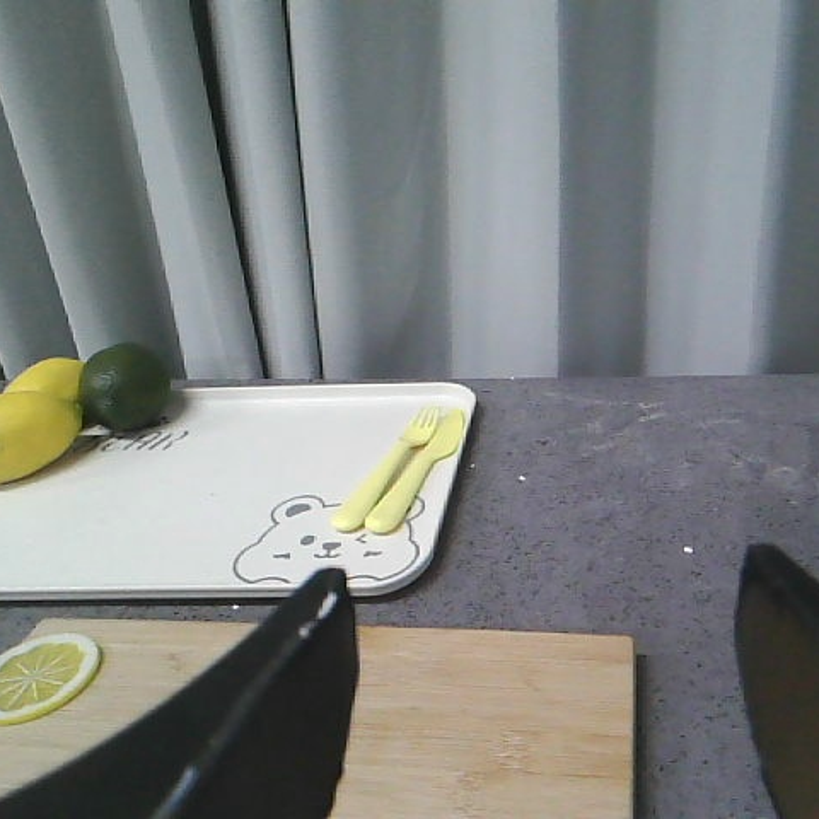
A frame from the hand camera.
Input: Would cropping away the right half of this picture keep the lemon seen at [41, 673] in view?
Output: Yes
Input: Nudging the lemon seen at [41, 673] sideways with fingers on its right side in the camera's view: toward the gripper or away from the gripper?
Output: Away from the gripper
